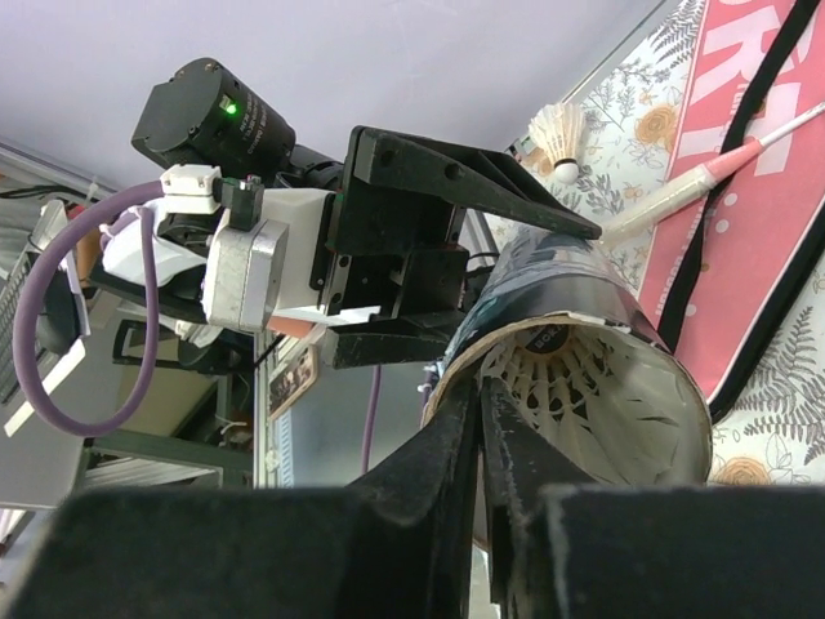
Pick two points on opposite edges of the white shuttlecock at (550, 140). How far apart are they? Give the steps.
Real span ≈ 5.4 cm
Edges: (531, 139), (579, 144)
Apparent span = √((579 - 531)² + (144 - 139)²) = 48 px
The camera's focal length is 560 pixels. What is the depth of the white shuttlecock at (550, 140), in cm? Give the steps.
Depth = focal length · real span / apparent span = 560 · 5.4 / 48 = 63.0 cm
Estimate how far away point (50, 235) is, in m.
0.660
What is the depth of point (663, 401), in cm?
15.7
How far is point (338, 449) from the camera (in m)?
0.792
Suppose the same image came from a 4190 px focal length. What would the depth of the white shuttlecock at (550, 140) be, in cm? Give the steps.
Depth = focal length · real span / apparent span = 4190 · 5.4 / 48 = 471.4 cm
